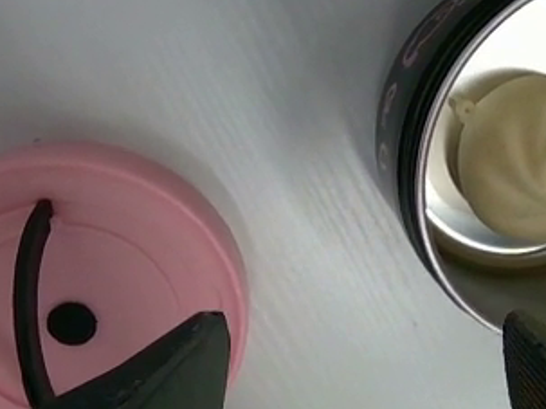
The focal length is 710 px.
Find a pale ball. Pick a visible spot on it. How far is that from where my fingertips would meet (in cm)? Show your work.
Where the fingertips would meet: at (359, 328), depth ≈ 14.9 cm
Pale ball: at (541, 141), depth ≈ 22.9 cm
Forward = object depth − fingertip depth = 22.9 − 14.9 = 8.0 cm
Right of the fingertips ≈ 6.0 cm
Down from the fingertips ≈ -5.0 cm
Straight-line distance = √(forward² + right² + down²) = √(8.0² + 6.0² + (-5.0)²) = 11.2 cm
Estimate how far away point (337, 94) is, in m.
0.249
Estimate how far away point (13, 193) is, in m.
0.226
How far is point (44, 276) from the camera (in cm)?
23.9
